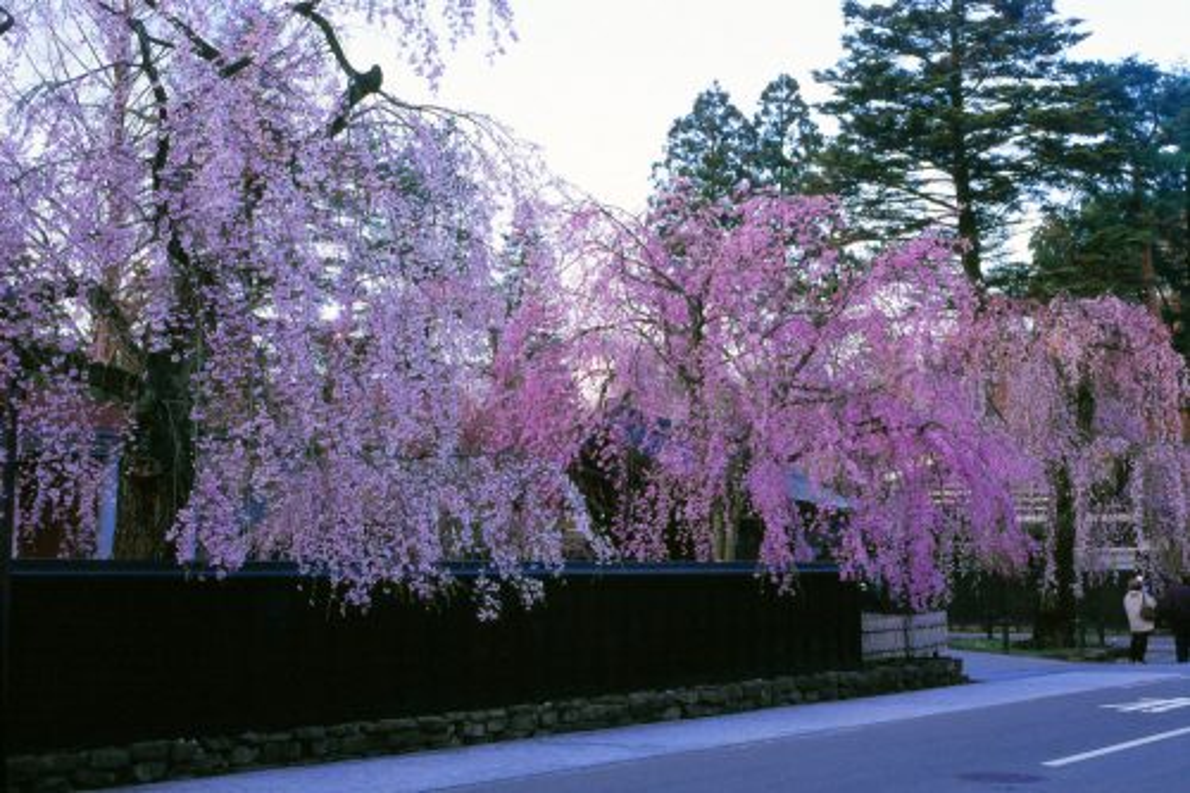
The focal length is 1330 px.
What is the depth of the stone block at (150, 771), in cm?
1243.0
